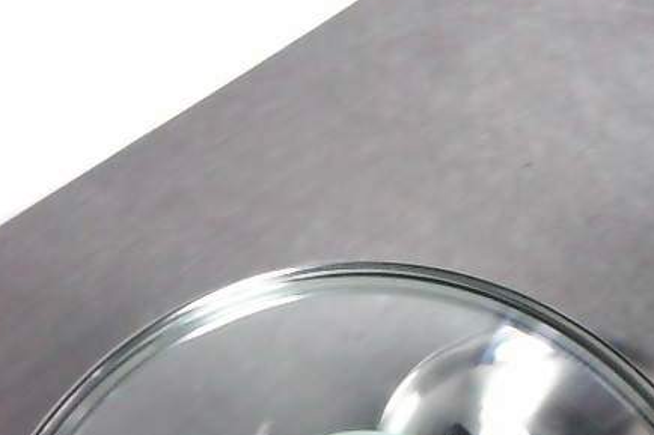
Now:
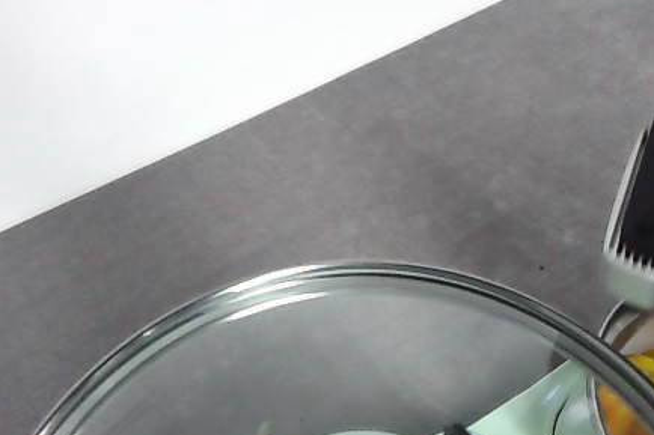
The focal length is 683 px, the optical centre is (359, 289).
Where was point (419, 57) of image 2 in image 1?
[208, 117]
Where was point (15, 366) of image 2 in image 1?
out of view
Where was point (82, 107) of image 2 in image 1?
out of view
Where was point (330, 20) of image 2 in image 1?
[92, 94]
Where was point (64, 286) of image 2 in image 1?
out of view
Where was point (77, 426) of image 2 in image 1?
moved
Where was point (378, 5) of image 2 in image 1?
[147, 69]
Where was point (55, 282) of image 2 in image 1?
out of view
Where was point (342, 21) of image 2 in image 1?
[108, 93]
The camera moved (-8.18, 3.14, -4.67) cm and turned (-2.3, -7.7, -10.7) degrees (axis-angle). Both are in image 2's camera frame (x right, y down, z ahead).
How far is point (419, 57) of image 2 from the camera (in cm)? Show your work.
Same point in image 1: (208, 117)
Lens distortion: small
Without the rotation = (208, 117) rotated by (2.3, 7.7, 10.7) degrees = (337, 74)
Parallax in x = 337 - 419 = -82 px
Pixels from centre = 337 - 359 = -22 px
Depth = (focal length * move right - pixels from centre * move ahead) / parallax = (683 * (-8.18) - (-22) * (-4.67)) / (-82) = (-5586.94 - 102.74) / (-82) = -5689.68 / (-82) = 69.4 cm
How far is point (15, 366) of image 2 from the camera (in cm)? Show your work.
Same point in image 1: out of view, so can't triangulate
Estimated depth ~ 50.0 cm
